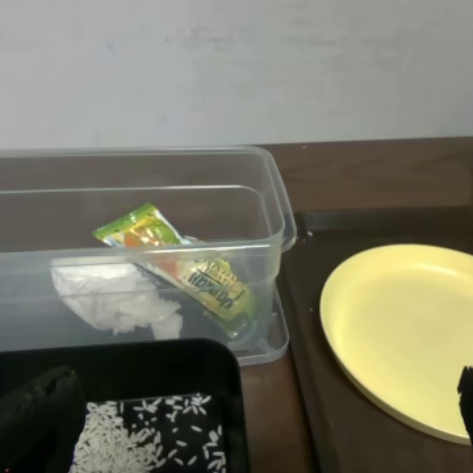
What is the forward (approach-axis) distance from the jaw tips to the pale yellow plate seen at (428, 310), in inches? 8.1 in
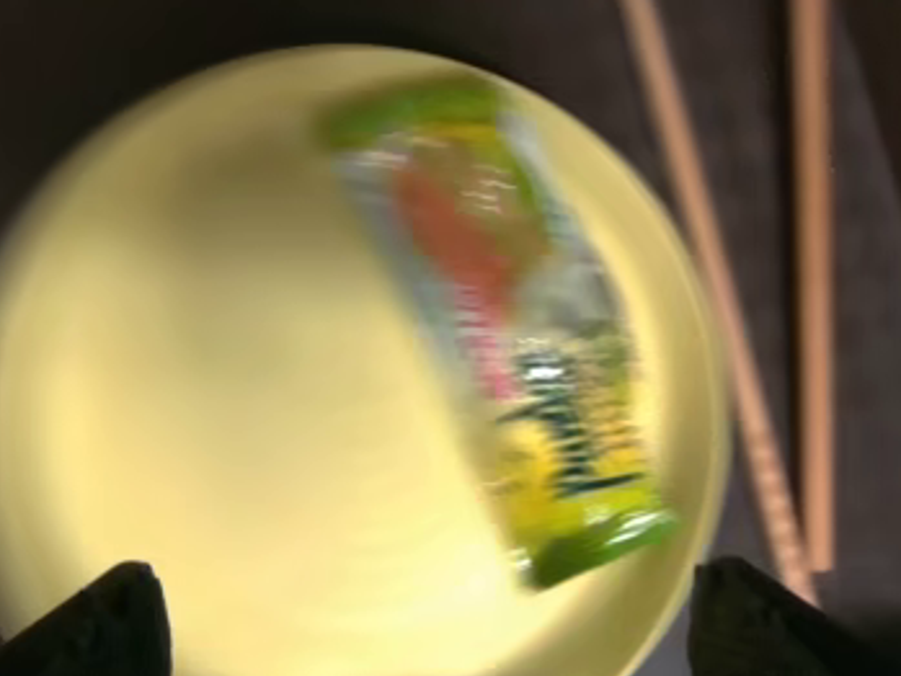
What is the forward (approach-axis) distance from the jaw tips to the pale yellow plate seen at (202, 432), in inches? 4.3 in
